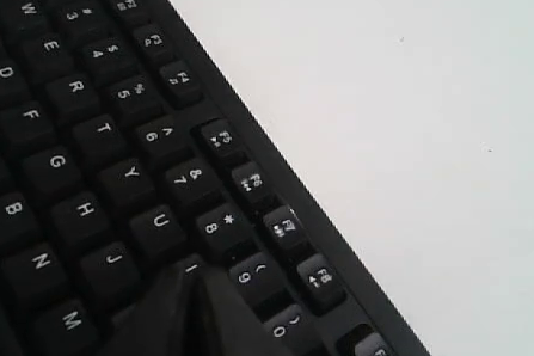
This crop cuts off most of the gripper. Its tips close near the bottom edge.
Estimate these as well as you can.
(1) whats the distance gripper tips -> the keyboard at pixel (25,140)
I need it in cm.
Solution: 9.7
